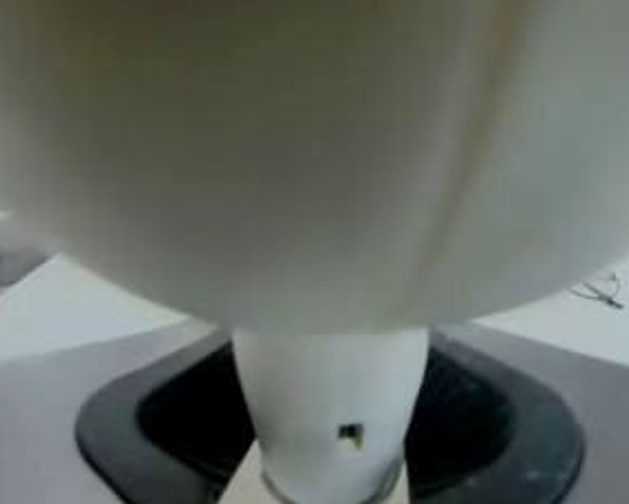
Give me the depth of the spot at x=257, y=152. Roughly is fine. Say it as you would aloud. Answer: two inches
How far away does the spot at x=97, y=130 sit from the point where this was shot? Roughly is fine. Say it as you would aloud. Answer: two inches
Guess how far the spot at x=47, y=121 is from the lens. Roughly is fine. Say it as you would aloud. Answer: two inches
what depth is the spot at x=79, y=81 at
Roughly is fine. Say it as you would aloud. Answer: two inches
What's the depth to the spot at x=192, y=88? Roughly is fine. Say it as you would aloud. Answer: two inches
